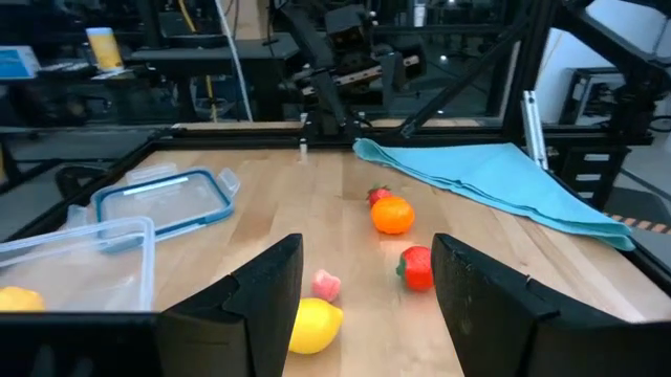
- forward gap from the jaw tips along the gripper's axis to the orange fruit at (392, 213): 29 cm
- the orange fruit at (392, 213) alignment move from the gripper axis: right 6 cm, down 11 cm
